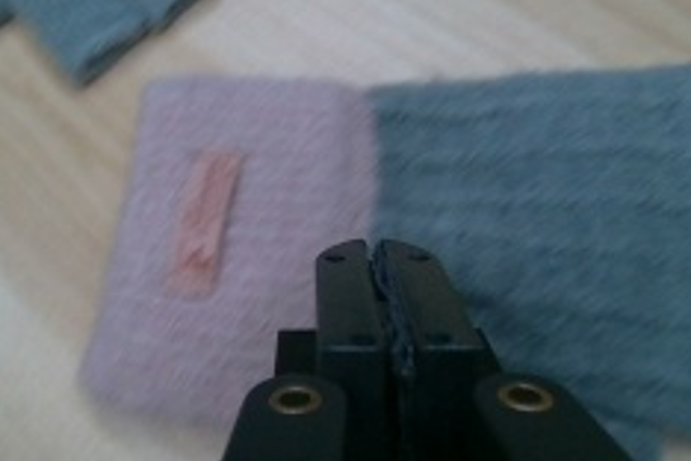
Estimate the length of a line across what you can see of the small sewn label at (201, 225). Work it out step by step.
True span ~ 3.5 cm
Edge pixels: (186, 297), (217, 153)
Span in pixels = sqrt((217 - 186)**2 + (297 - 153)**2) = 147 px
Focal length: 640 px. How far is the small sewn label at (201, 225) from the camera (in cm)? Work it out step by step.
Depth = focal length * true span / span in pixels = 640 * 3.5 / 147 = 15.2 cm
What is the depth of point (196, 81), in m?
0.16
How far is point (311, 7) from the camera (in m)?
0.17
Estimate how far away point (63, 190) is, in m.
0.16
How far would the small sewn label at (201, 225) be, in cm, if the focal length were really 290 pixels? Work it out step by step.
Depth = focal length * true span / span in pixels = 290 * 3.5 / 147 = 6.9 cm
